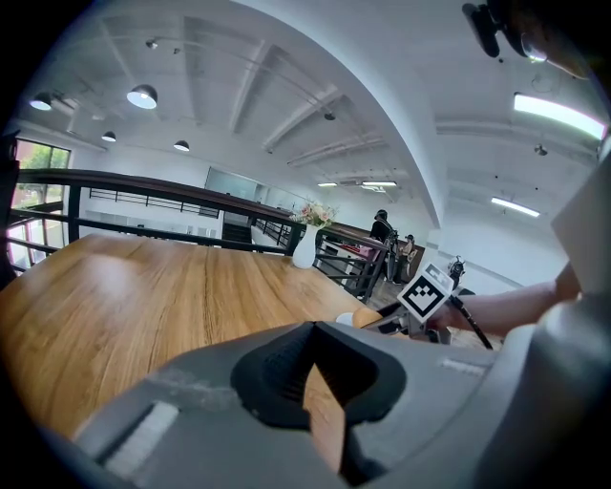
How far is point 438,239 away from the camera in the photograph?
325.0 centimetres

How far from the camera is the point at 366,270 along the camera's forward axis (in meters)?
1.734

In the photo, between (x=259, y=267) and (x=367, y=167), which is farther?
(x=367, y=167)

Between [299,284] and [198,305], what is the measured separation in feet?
1.041

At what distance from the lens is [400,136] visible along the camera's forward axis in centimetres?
104.9

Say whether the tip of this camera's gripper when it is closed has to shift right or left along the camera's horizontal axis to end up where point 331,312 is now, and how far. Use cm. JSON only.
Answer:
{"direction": "right", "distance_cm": 5.3}

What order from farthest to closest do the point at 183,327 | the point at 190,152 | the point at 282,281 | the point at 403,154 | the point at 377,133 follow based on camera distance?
the point at 190,152 → the point at 377,133 → the point at 403,154 → the point at 282,281 → the point at 183,327

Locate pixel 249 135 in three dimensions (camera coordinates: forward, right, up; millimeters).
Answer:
(4186, -2143, 4013)

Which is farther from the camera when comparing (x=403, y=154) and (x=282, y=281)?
(x=403, y=154)

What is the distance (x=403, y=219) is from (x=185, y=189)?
193.81 inches

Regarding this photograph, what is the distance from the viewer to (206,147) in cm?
378.2

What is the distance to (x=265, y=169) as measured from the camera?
523.9 centimetres

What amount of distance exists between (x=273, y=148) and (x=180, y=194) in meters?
5.688

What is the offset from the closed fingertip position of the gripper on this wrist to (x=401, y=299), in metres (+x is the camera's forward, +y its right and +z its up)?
(0.110, 0.153, -0.039)

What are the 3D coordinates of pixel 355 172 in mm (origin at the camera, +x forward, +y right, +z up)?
(4442, 1559, 2529)

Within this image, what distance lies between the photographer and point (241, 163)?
4.672 meters

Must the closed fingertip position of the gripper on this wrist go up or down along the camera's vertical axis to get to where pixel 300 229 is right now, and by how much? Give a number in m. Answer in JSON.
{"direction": "up", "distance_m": 0.152}

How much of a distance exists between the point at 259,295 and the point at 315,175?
6.408 metres

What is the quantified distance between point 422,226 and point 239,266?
4725 millimetres

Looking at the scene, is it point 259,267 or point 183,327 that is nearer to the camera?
point 183,327

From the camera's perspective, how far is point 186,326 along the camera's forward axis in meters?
0.179

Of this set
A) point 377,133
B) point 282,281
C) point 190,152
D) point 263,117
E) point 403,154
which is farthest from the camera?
point 190,152

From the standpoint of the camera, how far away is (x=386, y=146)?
2.703m

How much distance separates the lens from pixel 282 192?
19.122 feet

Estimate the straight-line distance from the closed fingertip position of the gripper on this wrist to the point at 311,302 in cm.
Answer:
31.1

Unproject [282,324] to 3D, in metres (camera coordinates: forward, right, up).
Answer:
(0.279, -0.058, -0.163)

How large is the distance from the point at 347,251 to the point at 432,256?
3124mm
